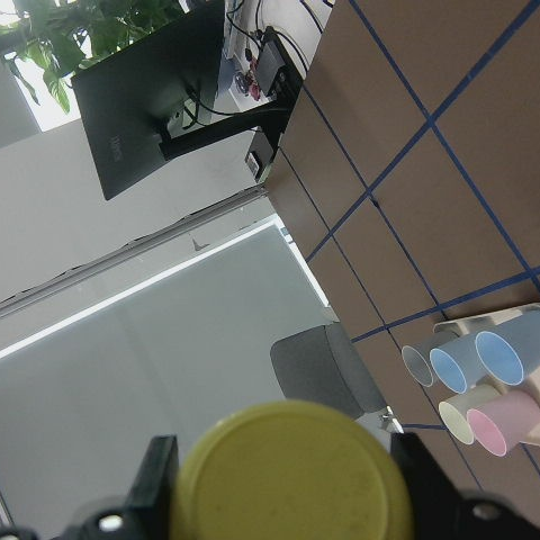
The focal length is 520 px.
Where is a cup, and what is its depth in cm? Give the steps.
Position in the image: (518, 345)
Endpoints: (510, 321), (534, 369)
Size in the image = sqrt((534 - 510)^2 + (369 - 321)^2) = 54 px
Physical size: about 6.4 cm
Depth = focal length * physical size / size in the image = 520 * 6.4 / 54 = 61.6 cm
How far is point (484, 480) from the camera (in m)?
1.03
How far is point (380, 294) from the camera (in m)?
1.08
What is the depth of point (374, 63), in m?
0.77
